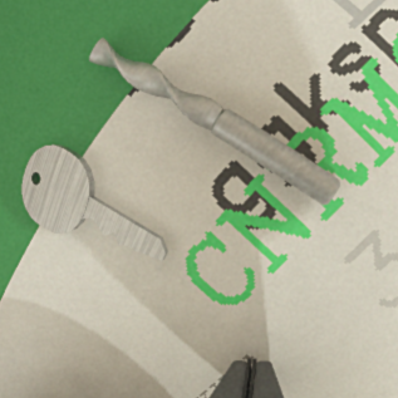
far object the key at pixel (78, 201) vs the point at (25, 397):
the point at (25, 397)
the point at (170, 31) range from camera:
10 centimeters
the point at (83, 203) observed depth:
11 centimeters
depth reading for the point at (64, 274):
12 centimeters
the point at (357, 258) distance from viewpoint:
9 centimeters
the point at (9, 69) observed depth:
11 centimeters
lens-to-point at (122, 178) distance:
11 centimeters
